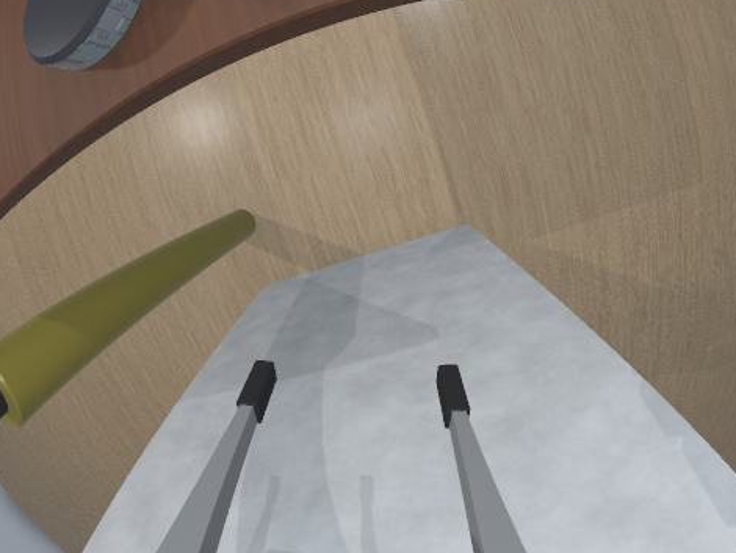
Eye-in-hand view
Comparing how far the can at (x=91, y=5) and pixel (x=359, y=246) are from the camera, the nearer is the can at (x=91, y=5).
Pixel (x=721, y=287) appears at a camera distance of 41.3 in.
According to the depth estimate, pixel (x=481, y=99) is 34.8 in from the camera.
